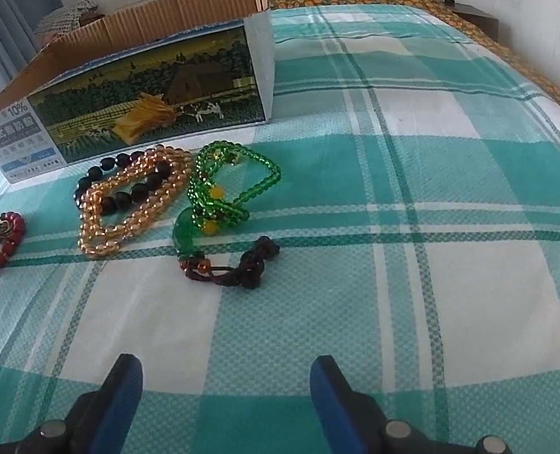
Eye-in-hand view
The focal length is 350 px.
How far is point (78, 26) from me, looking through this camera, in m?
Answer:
1.725 meters.
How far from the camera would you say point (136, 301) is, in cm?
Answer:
16.3 centimeters.
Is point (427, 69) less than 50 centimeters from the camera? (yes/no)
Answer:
Yes.
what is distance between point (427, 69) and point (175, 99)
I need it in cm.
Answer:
25.8 centimeters.
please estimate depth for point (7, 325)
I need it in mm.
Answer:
159 millimeters.
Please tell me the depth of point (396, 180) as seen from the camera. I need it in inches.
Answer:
8.0 inches.
